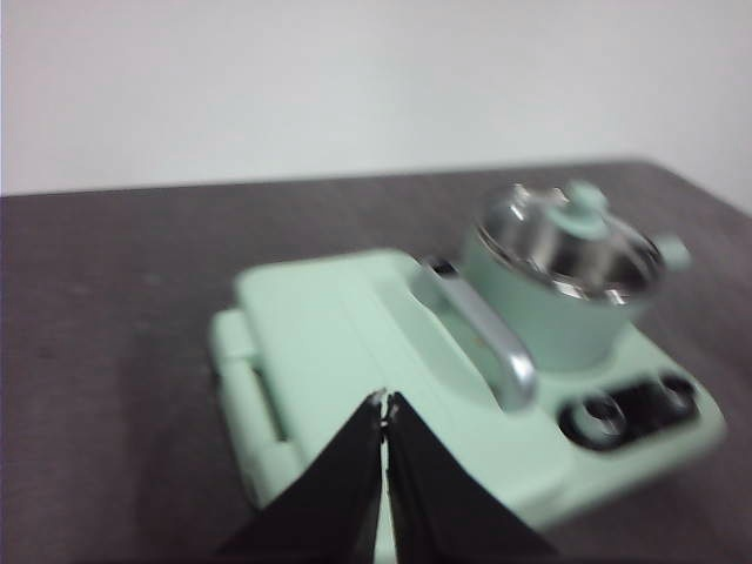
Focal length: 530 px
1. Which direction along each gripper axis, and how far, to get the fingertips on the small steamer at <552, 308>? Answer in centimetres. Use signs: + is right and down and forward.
(12.4, 8.6, 26.1)
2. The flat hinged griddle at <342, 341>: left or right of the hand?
left
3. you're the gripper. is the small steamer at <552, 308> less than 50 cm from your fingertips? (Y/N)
Y
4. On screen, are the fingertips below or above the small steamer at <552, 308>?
below
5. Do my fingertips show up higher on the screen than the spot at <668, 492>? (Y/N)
Y
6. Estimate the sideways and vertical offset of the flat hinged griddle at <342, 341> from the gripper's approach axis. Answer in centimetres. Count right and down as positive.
(-3.2, 10.4)
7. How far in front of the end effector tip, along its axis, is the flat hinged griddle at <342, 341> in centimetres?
24.2
